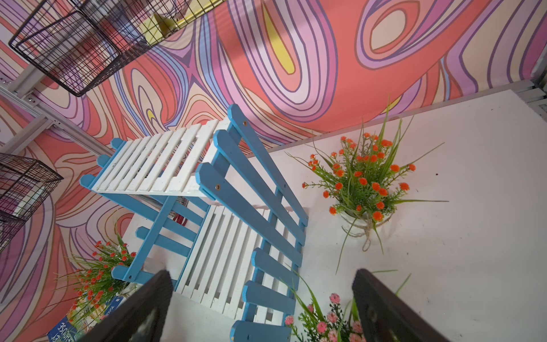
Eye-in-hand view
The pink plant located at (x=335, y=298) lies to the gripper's right.
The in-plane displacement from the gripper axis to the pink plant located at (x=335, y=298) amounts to 3.1 in right and 5.0 in down.
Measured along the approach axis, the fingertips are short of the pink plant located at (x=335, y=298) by 2.7 in.
